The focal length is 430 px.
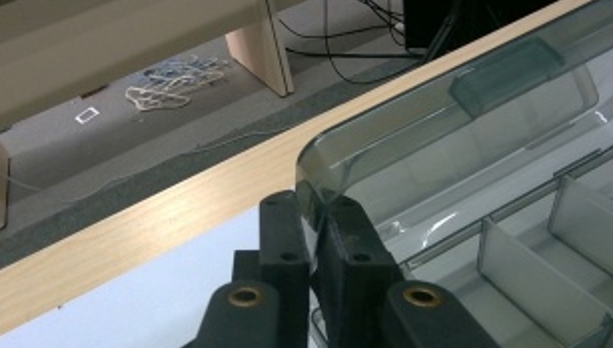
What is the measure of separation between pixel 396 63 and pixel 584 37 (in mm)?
1811

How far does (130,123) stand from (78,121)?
33.6 cm

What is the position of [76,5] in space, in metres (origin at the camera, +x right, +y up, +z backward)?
(-0.694, 0.510, -1.280)

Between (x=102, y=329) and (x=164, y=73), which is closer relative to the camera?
(x=102, y=329)

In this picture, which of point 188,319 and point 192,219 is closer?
point 188,319

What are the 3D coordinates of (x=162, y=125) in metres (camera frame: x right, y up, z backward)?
(-0.623, 0.211, -1.844)

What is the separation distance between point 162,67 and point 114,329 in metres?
2.249

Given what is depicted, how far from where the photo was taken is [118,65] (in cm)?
143.4

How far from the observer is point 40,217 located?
4.882 ft

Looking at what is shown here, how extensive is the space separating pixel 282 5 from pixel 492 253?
1.553 metres

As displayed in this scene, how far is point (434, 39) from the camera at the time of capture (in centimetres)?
145.1

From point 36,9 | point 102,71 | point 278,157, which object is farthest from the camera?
point 102,71

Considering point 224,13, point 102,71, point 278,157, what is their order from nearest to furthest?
point 278,157
point 102,71
point 224,13

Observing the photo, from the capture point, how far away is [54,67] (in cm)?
132.7

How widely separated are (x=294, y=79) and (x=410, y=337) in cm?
190.7

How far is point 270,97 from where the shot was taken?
6.044 feet

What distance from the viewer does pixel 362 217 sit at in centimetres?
9.1

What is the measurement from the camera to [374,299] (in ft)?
0.250

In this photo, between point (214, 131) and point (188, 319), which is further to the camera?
point (214, 131)

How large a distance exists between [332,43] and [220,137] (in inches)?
30.54

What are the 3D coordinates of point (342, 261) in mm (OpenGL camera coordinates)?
(6, -16, -77)

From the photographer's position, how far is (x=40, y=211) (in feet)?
4.977

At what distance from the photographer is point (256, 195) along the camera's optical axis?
35.5cm
